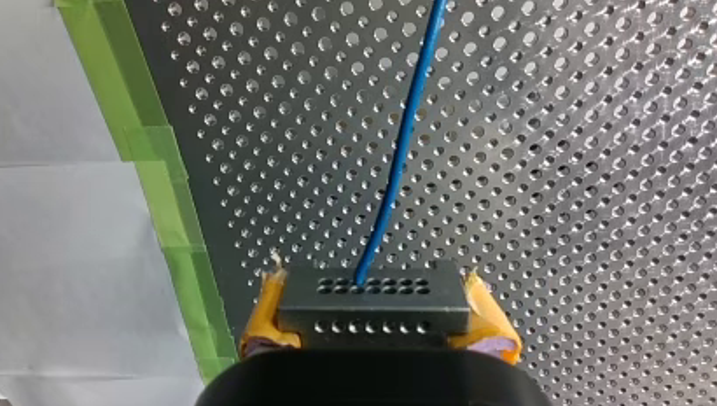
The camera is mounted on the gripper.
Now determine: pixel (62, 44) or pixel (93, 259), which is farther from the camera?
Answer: pixel (93, 259)
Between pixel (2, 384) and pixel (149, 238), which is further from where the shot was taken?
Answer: pixel (2, 384)
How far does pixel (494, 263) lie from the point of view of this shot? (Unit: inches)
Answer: 17
